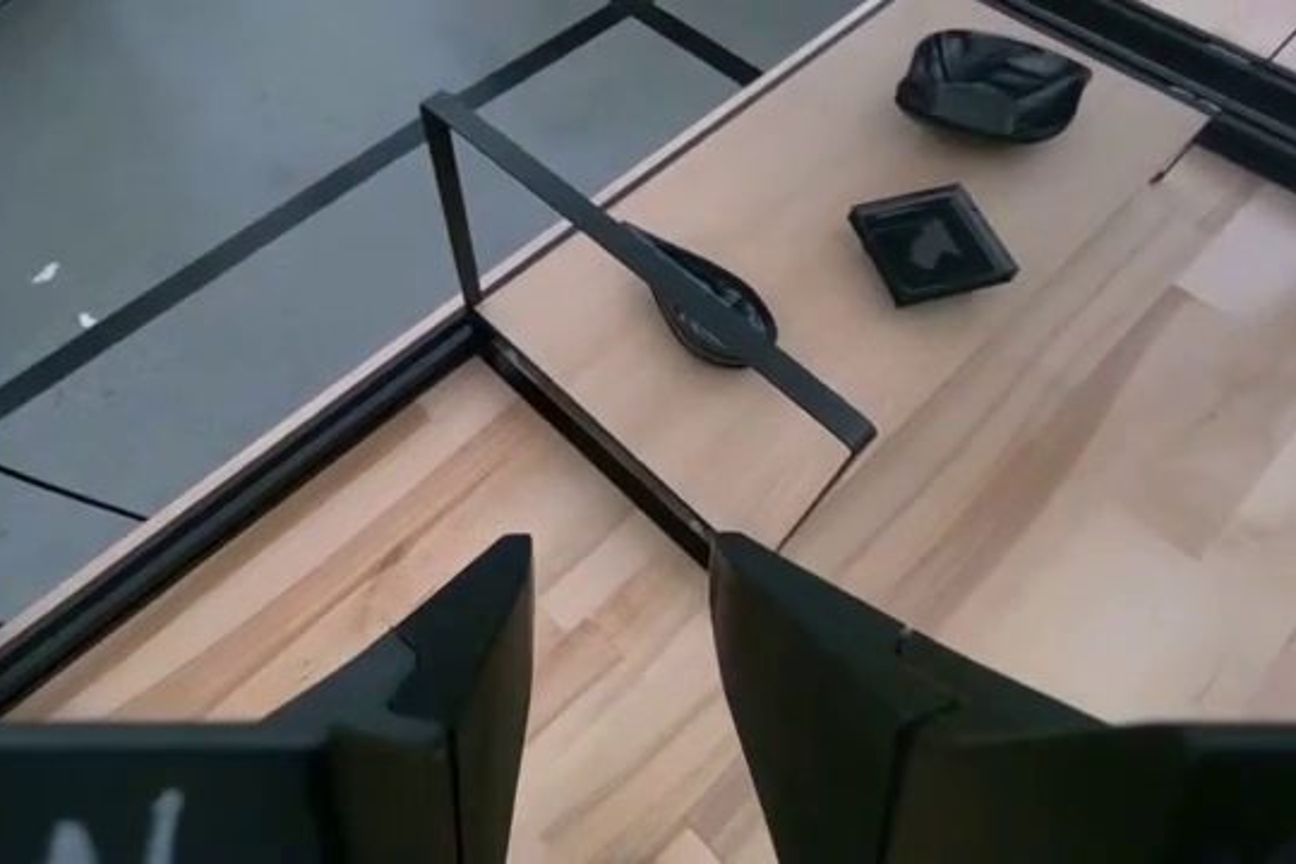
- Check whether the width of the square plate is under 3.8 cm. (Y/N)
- N
